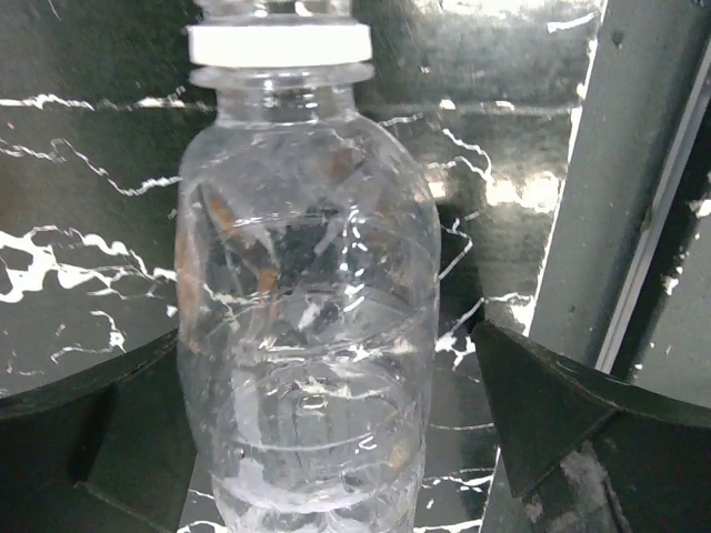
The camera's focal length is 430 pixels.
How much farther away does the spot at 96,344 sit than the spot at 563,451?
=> The spot at 96,344 is 67mm farther back.
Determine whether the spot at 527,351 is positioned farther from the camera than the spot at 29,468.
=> yes
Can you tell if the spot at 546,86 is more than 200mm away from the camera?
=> no
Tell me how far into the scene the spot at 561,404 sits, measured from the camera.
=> Roughly 91mm from the viewpoint.
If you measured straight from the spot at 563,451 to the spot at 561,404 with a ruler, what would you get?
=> It's about 10mm.
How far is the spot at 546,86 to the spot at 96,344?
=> Straight line: 170mm.
